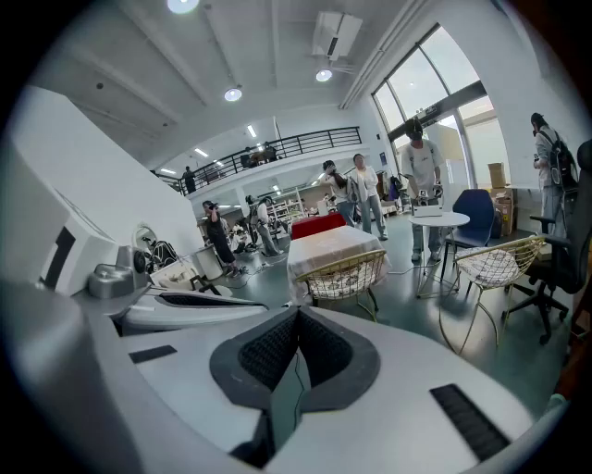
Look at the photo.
What's the distance from my viewpoint to pixel (321, 212)?
210 centimetres.
Can you tell how far pixel (311, 175) is from the camera?
507 centimetres.
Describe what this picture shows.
A fisheye view of a bright, high-ceilinged room with several people standing around, tables and chairs, a railed upper level, and a grey and black device in the foreground.
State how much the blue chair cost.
Can't tell from the photo.
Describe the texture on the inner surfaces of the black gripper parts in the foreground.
A ridged, textured grid-like pattern.
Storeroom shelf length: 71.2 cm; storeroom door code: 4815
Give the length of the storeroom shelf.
71.2 cm
What is the depth value of pixel (319, 110)?
416 centimetres.
Tell me: the chair at (347, 277) or pixel (232, 160), which is nearer the camera?
The chair at (347, 277).
